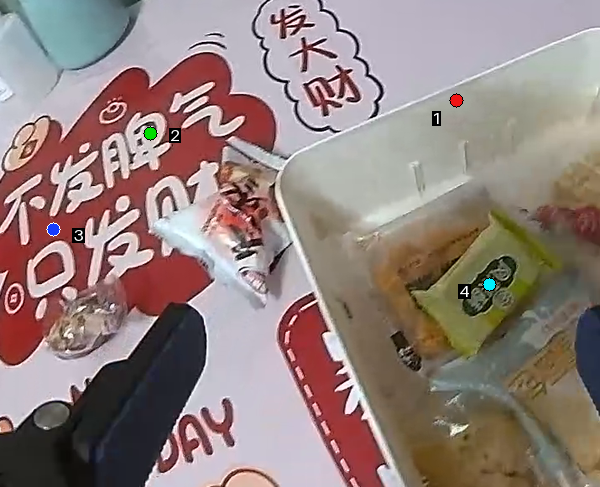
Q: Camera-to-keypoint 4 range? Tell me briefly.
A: Approximately 250 millimetres.
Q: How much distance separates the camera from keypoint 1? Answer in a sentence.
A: That's 290 millimetres.
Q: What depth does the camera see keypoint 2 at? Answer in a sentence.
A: The camera is 467 millimetres from keypoint 2.
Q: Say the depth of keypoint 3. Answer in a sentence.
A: Keypoint 3 sits about 450 millimetres away.
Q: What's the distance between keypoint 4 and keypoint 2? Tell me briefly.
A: Roughly 344 millimetres in a straight line.
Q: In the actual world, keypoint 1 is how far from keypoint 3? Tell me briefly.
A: Around 372 millimetres, point to point.
